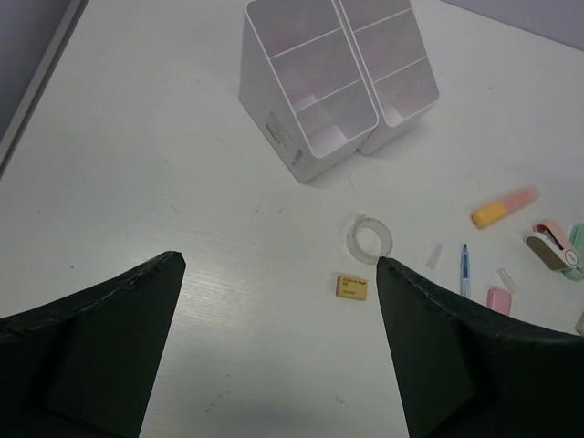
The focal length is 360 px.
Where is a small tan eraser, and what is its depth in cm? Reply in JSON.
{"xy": [351, 287], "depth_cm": 39.6}
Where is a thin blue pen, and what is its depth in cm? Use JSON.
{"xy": [465, 260], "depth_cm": 44.6}
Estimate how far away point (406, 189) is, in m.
0.460
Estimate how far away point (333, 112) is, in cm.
40.8
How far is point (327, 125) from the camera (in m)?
0.440
